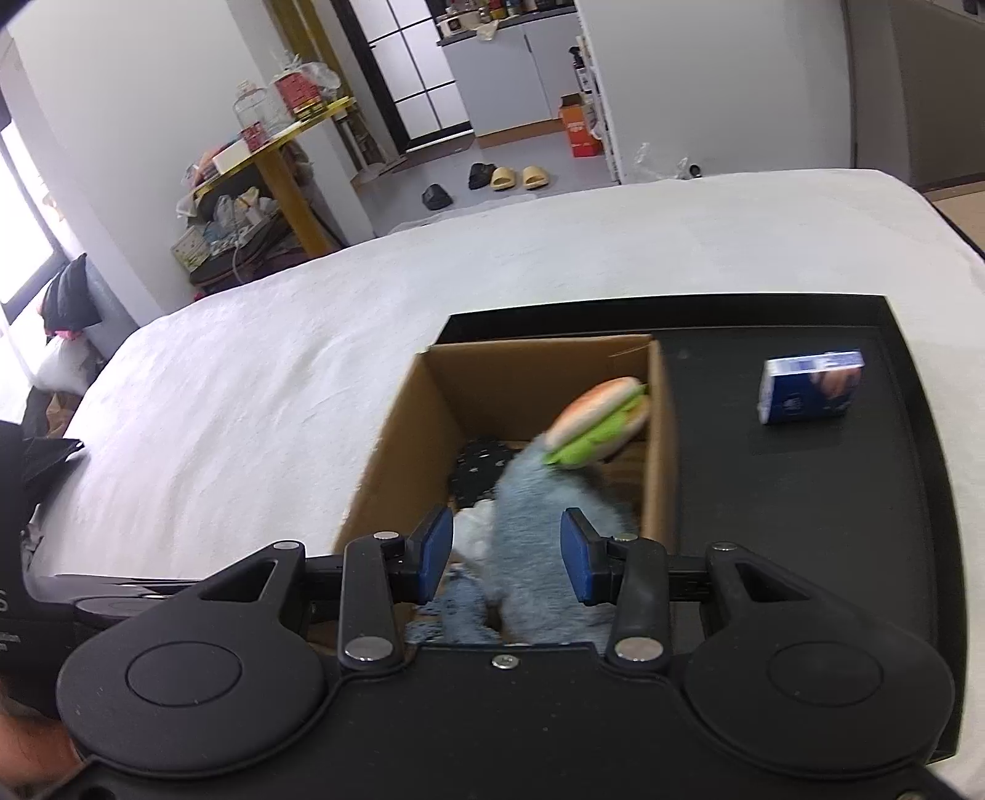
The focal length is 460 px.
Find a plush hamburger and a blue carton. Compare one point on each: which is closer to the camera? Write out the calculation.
Plush hamburger: at (610, 412), depth ≈ 19.5 cm
Blue carton: at (801, 387), depth ≈ 23.3 cm
Depths: 19.5 < 23.3
Closer: plush hamburger
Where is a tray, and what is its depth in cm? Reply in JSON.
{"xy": [846, 501], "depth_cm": 21.3}
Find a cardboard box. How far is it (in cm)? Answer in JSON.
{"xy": [508, 390], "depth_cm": 27.7}
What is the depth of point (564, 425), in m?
0.203
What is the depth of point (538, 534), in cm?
19.0
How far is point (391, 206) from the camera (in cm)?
202.4
